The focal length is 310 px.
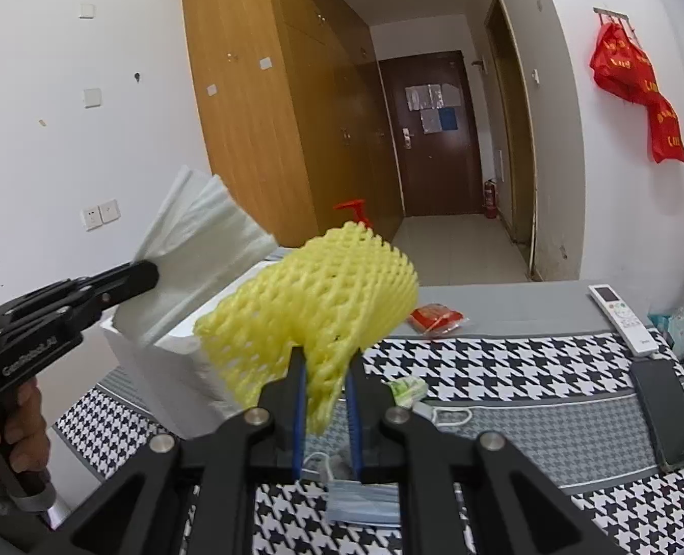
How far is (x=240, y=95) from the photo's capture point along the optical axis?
4.455ft

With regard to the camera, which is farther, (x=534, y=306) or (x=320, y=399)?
(x=534, y=306)

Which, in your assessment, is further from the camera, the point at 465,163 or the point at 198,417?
the point at 465,163

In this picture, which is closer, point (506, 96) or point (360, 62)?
point (506, 96)

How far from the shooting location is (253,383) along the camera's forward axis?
0.379 feet

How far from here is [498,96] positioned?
7.334 feet

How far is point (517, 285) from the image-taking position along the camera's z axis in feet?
1.665

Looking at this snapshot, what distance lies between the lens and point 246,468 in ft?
0.194

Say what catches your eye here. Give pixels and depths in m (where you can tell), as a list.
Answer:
- dark phone (666, 418)
- white paper towel (195, 265): 0.175 m
- black-and-white houndstooth cloth (503, 367): 0.343 m
- red packet (437, 318): 0.431 m
- white remote control (623, 318)
- pale blue face mask (363, 502): 0.202 m

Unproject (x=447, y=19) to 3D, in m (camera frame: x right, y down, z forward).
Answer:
(1.329, -3.085, 2.633)

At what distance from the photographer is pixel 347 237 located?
0.523 ft

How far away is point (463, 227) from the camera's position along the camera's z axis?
127.05 inches

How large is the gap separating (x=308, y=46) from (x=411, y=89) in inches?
88.20

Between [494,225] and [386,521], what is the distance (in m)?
3.428

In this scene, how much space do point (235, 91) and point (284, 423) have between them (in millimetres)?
1717

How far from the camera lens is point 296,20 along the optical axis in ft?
4.313

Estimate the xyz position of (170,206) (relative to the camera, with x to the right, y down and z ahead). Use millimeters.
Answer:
(-101, -42, 162)

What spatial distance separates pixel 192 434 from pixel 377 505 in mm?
208
